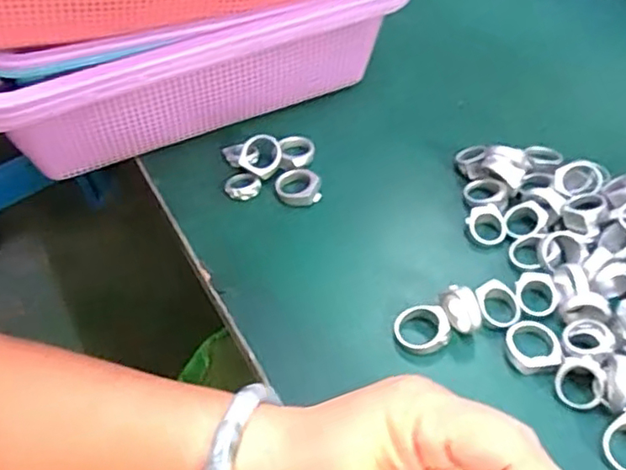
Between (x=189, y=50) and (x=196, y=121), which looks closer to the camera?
(x=189, y=50)

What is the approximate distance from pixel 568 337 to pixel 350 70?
0.798ft

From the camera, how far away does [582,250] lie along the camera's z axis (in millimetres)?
358

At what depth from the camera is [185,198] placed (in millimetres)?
415

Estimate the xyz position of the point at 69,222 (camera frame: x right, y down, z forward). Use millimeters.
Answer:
(-511, -26, 1318)

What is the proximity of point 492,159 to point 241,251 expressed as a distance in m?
0.16

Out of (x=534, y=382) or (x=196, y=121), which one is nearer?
(x=534, y=382)

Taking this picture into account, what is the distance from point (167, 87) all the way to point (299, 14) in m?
0.09

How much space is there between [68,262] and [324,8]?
3.643ft

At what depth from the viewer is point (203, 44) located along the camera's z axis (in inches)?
14.70

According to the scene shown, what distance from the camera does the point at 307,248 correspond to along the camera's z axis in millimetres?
384

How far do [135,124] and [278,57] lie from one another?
10.0 centimetres

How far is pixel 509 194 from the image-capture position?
15.79 inches

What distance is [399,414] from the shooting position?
22.1 centimetres

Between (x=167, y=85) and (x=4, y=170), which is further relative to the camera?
(x=4, y=170)

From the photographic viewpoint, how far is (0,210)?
1258mm

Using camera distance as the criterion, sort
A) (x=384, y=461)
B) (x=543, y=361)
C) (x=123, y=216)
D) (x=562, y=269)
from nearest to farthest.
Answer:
1. (x=384, y=461)
2. (x=543, y=361)
3. (x=562, y=269)
4. (x=123, y=216)

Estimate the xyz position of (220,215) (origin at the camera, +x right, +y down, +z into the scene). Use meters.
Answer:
(-0.059, -0.013, 0.405)

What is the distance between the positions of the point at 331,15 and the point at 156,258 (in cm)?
107.0

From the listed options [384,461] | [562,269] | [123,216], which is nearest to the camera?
[384,461]

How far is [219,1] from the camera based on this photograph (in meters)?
0.40

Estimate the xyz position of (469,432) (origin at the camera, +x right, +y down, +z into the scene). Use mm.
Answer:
(51, 64, 209)

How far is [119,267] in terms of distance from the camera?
4.531 feet
